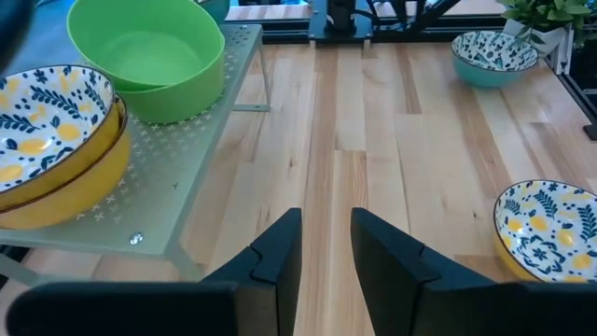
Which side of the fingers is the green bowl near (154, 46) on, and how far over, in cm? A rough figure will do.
Left 15cm
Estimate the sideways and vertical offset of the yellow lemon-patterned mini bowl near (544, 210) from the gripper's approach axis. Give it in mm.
Right 248mm and down 92mm
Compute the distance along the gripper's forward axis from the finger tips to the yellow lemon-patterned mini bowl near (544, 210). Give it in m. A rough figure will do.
0.19m
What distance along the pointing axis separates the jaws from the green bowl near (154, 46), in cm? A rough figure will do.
22cm
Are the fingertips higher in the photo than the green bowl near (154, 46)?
No
